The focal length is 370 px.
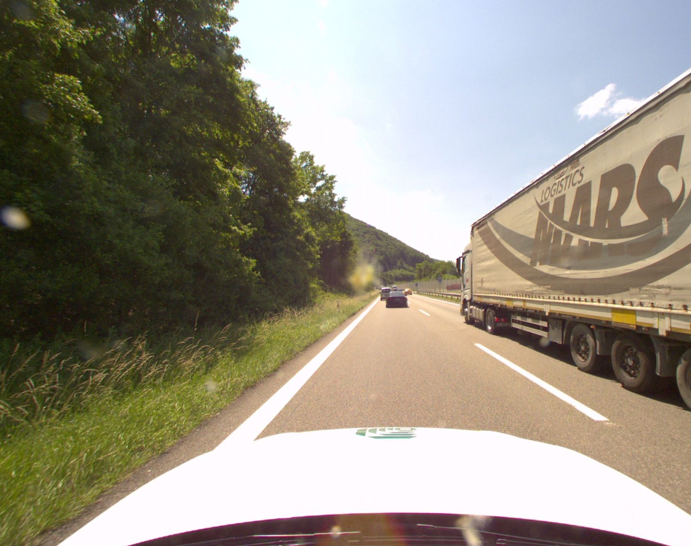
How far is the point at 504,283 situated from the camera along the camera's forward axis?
10.4m

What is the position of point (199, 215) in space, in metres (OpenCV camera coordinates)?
(-3.88, -1.51, 10.62)

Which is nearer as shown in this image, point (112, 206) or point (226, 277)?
point (112, 206)

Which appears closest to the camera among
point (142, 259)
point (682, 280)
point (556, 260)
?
point (682, 280)

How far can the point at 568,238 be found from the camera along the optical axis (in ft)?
22.0

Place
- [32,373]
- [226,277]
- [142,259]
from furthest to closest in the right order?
1. [226,277]
2. [142,259]
3. [32,373]

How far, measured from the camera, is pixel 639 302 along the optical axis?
473 centimetres

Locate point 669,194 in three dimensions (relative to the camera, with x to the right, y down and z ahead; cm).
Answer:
(393, -94, 418)

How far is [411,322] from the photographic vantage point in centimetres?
1718

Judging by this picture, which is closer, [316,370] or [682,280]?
[682,280]

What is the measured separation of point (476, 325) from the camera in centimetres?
1494

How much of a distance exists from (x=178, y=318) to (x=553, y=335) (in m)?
10.2

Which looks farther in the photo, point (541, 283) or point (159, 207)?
point (159, 207)

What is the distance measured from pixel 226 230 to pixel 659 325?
12.3 m

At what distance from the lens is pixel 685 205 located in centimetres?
396

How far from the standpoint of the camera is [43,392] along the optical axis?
494 cm

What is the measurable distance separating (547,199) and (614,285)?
114 inches

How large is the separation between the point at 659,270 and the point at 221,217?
12.1 metres

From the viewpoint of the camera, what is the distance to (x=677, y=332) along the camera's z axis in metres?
4.07

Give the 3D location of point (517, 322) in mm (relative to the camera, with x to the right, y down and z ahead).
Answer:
(4673, 1327, 9587)

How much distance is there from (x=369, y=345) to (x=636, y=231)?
7017 millimetres

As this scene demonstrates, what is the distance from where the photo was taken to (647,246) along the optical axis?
15.1 ft

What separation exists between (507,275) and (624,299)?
202 inches
